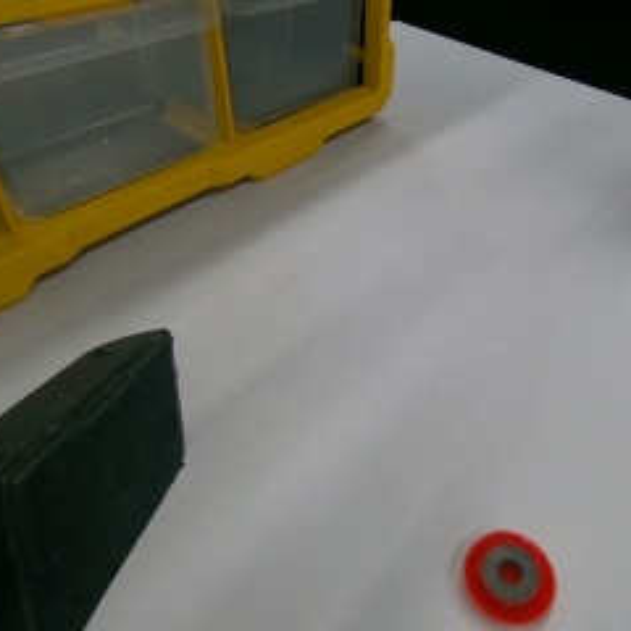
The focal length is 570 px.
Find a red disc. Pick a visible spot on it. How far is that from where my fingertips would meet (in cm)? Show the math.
Where the fingertips would meet: at (440, 353), depth ≈ 11.4 cm
Red disc: at (508, 571), depth ≈ 18.2 cm
Ahead = object depth − fingertip depth = 18.2 − 11.4 = 6.8 cm
Right of the fingertips ≈ 2.8 cm
Down from the fingertips ≈ 7.4 cm
Distance = √(ahead² + right² + down²) = √(6.8² + 2.8² + 7.4²) = 10.4 cm
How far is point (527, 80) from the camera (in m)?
0.492
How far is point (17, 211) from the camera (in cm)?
24.8
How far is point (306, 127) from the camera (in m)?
0.350
